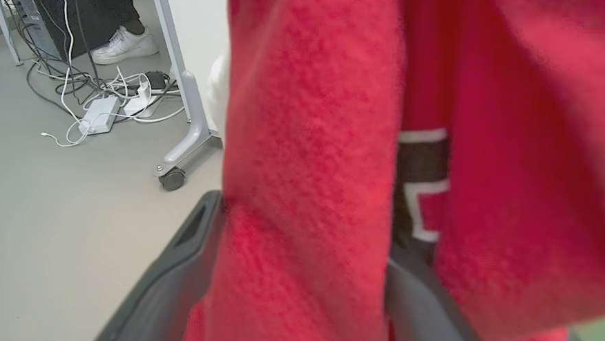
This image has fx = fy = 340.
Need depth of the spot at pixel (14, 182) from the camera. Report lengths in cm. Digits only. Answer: 93.3
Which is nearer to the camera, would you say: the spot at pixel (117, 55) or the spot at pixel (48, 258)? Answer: spot at pixel (48, 258)
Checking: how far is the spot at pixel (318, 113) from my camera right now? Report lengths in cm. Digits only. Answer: 7.3
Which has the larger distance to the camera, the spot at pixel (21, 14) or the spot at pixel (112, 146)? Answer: spot at pixel (21, 14)
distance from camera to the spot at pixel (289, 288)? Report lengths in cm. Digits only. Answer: 8.8
